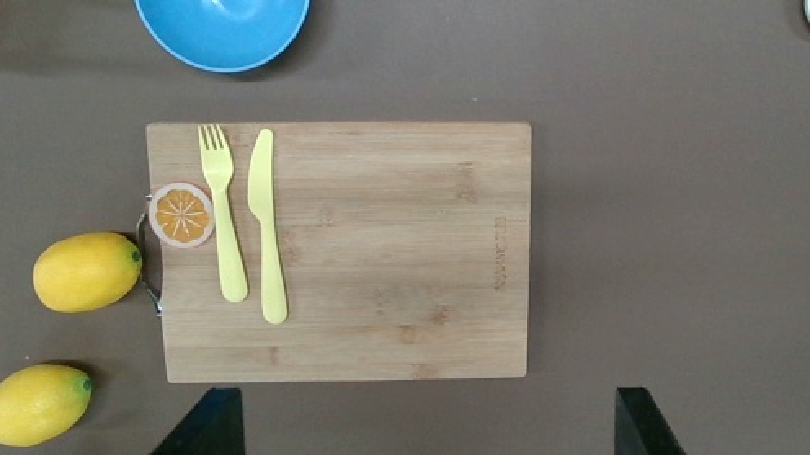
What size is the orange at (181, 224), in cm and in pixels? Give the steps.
Physical size ≈ 5.6 cm
Edge pixels: (181, 183), (181, 247)
Apparent size = 247 - 183 = 64 px
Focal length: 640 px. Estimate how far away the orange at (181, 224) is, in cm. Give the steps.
Distance from the camera = focal length * physical size / apparent size = 640 * 5.6 / 64 = 56.0 cm
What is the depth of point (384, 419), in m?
0.60
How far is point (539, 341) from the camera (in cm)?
59.6
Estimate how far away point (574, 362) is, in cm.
60.1
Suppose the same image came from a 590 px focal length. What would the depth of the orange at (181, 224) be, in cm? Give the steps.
Distance from the camera = focal length * physical size / apparent size = 590 * 5.6 / 64 = 51.6 cm
